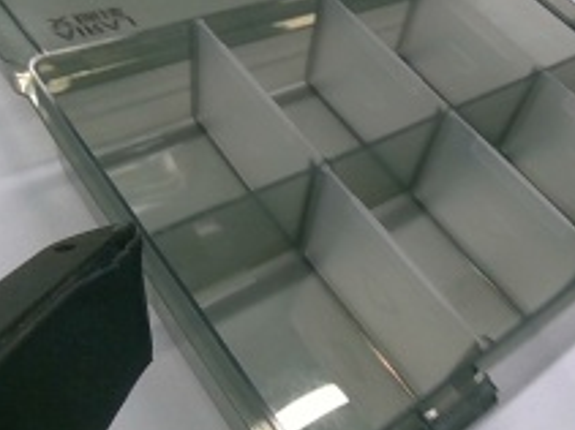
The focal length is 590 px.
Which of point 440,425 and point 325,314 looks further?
point 325,314

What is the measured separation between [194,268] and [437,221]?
3.42 inches

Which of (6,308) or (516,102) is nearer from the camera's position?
(6,308)

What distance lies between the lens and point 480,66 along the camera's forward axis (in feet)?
0.72

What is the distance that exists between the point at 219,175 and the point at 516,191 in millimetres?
96

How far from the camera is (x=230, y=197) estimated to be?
0.650 ft

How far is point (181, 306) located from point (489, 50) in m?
0.15

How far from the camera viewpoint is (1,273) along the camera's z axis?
0.17 m

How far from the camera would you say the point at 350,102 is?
0.711ft

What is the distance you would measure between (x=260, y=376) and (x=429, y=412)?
0.06 m

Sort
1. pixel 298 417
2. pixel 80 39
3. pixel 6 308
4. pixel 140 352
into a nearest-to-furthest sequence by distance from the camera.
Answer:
pixel 6 308
pixel 140 352
pixel 298 417
pixel 80 39

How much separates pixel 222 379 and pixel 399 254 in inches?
1.98

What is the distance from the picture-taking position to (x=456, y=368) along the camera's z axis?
0.410 ft

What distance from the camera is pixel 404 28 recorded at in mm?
246

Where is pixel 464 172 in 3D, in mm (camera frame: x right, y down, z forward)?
(56, -13, 181)

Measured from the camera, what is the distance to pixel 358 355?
16.9 cm

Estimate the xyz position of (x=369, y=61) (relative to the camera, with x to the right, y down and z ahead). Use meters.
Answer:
(0.028, -0.052, 0.199)

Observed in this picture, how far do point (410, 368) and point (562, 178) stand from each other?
0.10 m

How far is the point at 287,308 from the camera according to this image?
0.577 ft

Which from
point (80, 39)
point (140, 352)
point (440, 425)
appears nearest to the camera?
point (140, 352)

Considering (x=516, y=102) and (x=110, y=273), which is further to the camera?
(x=516, y=102)

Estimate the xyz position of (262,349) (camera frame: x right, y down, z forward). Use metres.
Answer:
(-0.006, 0.038, 0.167)

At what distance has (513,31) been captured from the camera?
0.816ft
